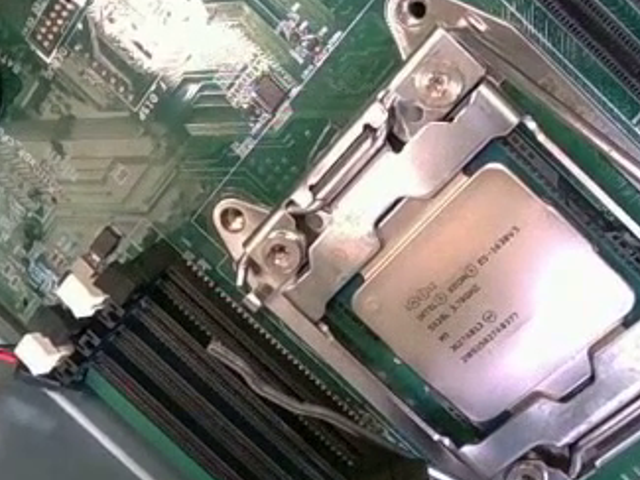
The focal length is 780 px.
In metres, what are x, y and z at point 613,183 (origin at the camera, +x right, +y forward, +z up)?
(0.053, 0.141, 0.010)

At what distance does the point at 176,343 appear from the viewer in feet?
0.585

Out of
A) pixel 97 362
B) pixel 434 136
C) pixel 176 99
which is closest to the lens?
pixel 434 136

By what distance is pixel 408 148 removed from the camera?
0.476 feet

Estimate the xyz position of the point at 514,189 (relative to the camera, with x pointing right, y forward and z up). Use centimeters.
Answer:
(3.5, 14.1, 0.9)

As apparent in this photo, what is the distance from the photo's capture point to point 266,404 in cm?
17.8

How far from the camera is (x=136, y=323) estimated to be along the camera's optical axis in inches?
7.01

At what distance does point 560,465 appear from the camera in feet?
0.518

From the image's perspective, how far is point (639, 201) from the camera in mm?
140

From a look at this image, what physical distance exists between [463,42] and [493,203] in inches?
1.16

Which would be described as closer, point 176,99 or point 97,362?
point 176,99

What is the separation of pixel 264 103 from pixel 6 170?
0.067 meters

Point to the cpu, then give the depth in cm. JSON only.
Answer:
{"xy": [509, 296], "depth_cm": 14.7}

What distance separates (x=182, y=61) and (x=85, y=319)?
0.059 metres

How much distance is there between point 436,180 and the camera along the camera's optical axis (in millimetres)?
145

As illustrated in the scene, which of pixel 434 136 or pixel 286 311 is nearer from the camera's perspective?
pixel 434 136

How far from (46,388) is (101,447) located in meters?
0.020

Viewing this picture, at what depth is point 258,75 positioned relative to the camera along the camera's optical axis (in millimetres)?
157
